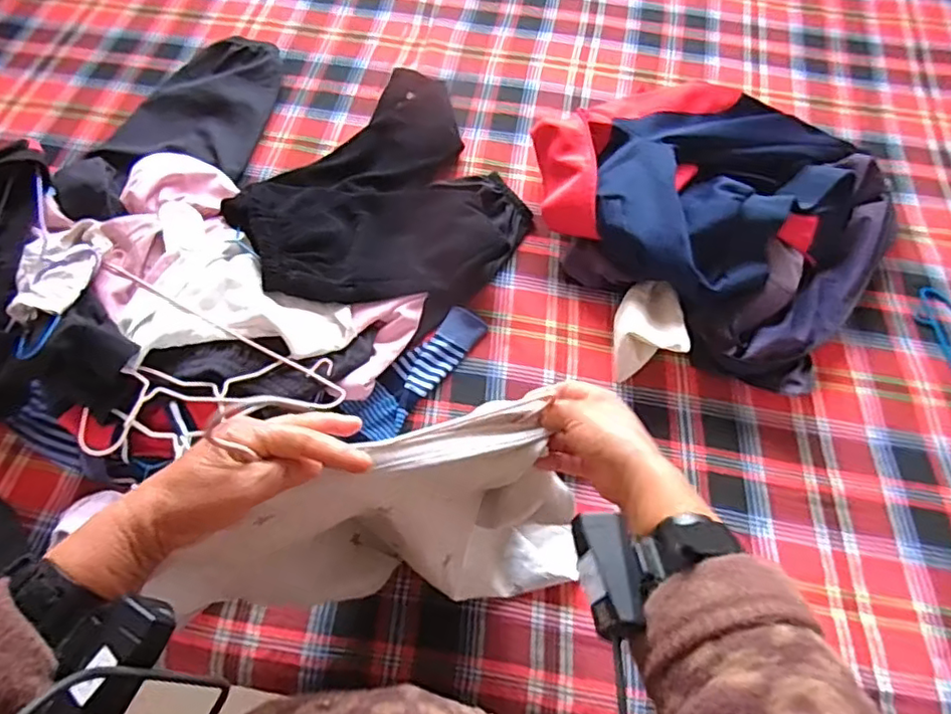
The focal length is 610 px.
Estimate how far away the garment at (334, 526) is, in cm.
55.5
